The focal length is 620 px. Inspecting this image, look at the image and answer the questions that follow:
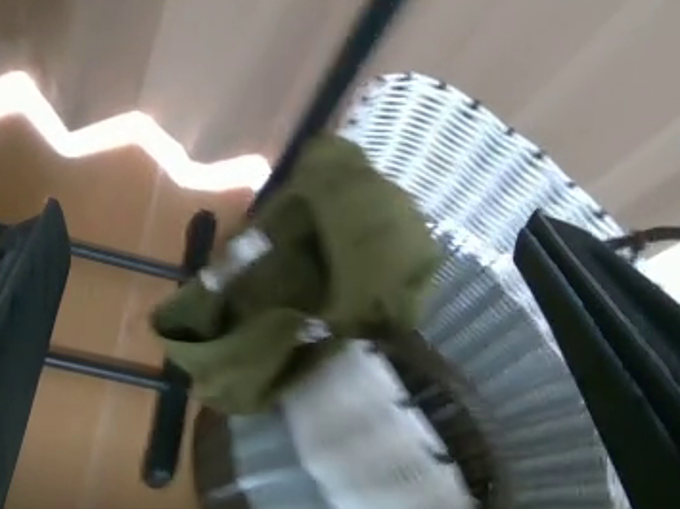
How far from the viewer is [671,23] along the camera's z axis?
755 millimetres

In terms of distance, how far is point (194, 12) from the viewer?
2.296 feet

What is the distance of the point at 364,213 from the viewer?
348 millimetres

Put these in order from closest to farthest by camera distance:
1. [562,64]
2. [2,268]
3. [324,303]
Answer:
1. [2,268]
2. [324,303]
3. [562,64]

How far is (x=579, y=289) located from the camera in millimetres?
135

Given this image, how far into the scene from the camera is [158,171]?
90.1cm

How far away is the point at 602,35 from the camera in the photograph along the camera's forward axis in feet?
2.52

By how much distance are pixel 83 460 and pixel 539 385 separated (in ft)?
1.68

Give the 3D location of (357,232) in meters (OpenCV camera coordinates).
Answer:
(0.008, -0.012, 0.343)

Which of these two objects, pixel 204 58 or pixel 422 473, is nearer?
pixel 422 473

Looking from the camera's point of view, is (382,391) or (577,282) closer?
(577,282)

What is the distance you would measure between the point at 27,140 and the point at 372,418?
0.68 metres

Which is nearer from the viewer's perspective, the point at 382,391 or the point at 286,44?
the point at 382,391

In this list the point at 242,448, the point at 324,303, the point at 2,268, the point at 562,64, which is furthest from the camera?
the point at 562,64

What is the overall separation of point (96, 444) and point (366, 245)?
1.692 ft

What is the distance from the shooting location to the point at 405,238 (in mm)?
358

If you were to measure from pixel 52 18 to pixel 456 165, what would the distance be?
52.6cm

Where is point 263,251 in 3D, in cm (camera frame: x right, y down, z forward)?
(-4.7, -0.2, 37.9)

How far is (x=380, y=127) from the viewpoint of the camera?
60.1 cm

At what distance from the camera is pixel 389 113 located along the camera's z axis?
596mm

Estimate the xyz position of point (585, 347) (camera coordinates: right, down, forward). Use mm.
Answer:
(48, 18, 131)

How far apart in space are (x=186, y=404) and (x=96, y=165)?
14.48 inches

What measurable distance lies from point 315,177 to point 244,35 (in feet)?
1.36
